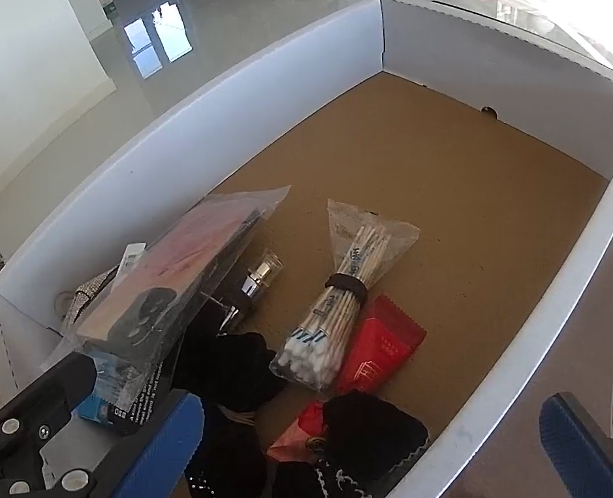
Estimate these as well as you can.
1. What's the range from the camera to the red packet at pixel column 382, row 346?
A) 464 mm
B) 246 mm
B)
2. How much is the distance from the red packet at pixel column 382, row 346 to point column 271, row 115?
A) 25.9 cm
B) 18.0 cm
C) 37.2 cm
A)
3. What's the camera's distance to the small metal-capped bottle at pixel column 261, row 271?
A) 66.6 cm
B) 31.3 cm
B)
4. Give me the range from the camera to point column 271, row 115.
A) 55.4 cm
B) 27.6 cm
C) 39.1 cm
C)
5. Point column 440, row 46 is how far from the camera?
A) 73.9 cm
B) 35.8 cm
B)
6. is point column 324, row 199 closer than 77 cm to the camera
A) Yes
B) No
A)
